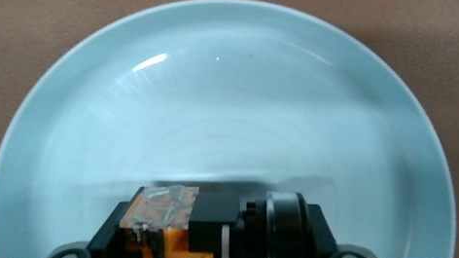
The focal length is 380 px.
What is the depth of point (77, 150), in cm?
15.7
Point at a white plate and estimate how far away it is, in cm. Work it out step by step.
Location: (246, 95)
Endpoints: (6, 134), (436, 136)
Size in the image = sqrt((436 - 6)^2 + (136 - 134)^2) = 430 px
Real size ≈ 16.5 cm
Distance from the camera = focal length * real size / size in the image = 380 * 16.5 / 430 = 14.6 cm
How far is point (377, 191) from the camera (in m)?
0.159
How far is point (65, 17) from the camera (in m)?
0.158
